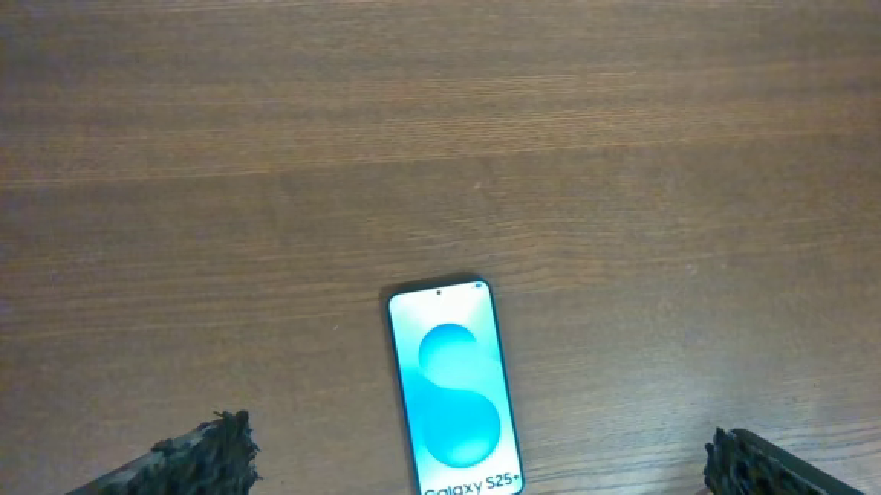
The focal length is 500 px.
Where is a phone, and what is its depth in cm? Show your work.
Position in the image: (439, 313)
Edge pixels: (402, 402), (506, 384)
Apparent size = √((506 - 402)² + (402 - 384)²) = 106 px
Physical size ≈ 7.4 cm
Depth = focal length × physical size / apparent size = 500 × 7.4 / 106 = 34.9 cm
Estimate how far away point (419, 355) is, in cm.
34.9
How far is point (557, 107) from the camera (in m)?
0.386
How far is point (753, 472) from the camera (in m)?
0.086
